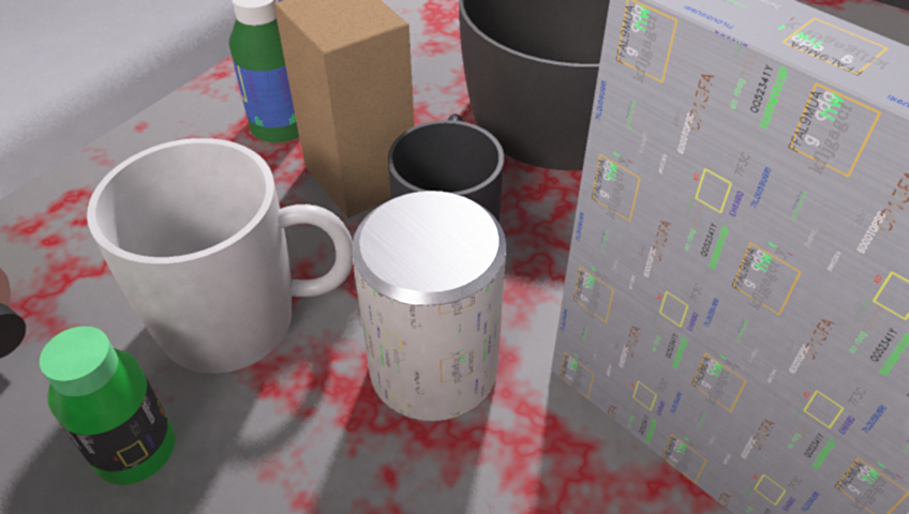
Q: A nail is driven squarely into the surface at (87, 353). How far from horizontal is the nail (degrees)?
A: 90
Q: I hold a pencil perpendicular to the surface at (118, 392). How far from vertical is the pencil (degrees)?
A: 64
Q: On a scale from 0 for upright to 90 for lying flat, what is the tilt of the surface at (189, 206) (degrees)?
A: 3
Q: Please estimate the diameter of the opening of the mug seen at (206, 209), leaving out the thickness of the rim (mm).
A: 86
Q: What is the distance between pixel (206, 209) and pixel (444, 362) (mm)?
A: 184
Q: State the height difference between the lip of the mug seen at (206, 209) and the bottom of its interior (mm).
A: 95
